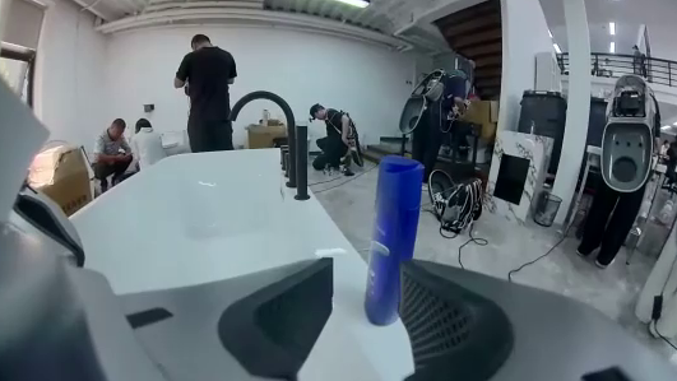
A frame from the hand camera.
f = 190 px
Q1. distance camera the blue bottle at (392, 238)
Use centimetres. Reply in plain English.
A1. About 15 centimetres from the camera.

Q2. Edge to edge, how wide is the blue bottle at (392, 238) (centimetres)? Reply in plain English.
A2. Something like 4 centimetres.

